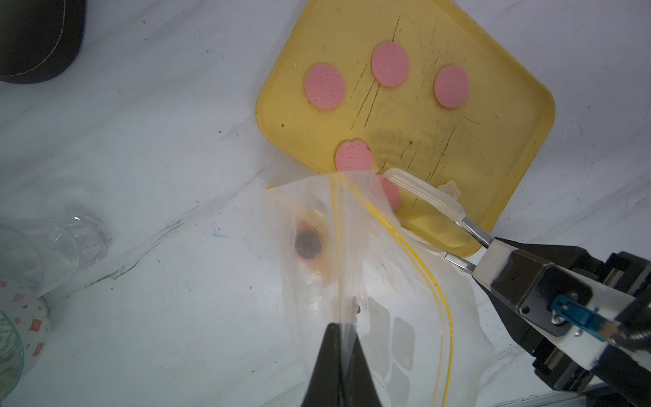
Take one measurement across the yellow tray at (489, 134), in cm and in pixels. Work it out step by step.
True size ≈ 31.2 cm
Edges: (290, 37), (530, 163)
Size in pixels = √((530 − 290)² + (163 − 37)²) = 271 px
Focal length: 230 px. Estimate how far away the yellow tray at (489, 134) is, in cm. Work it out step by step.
Depth = focal length × true size ÷ size in pixels = 230 × 31.2 ÷ 271 = 26.5 cm
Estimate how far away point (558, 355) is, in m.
0.164
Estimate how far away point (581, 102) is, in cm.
29.1
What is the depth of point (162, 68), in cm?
21.5
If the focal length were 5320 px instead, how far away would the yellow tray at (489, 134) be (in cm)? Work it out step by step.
Depth = focal length × true size ÷ size in pixels = 5320 × 31.2 ÷ 271 = 612.5 cm
